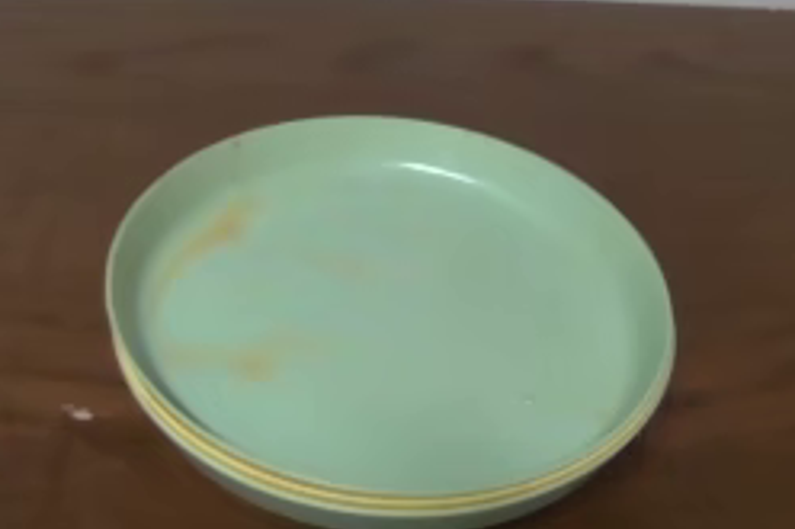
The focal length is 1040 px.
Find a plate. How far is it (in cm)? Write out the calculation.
Pixel: (386, 296)
Endpoints: (113, 325), (671, 325)
Span in the image = 671 - 113 = 558 px
Actual span ≈ 17.8 cm
Depth = focal length · actual span / span in the image = 1040 · 17.8 / 558 = 33.2 cm
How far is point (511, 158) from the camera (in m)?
0.402
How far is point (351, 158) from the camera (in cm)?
40.0
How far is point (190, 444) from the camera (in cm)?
28.1
